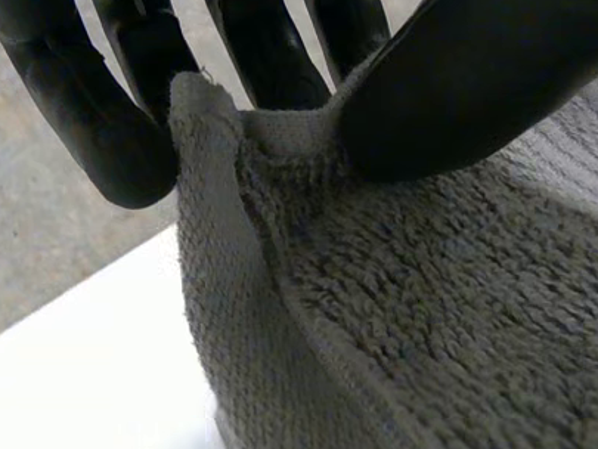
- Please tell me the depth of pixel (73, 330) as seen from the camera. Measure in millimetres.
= 402
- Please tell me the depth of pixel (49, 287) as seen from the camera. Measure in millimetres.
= 518
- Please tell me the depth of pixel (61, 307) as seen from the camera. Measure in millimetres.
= 476
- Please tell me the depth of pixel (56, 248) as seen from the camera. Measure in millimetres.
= 516
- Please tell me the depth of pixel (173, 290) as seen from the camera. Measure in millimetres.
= 368
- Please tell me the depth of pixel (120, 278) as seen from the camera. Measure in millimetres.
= 460
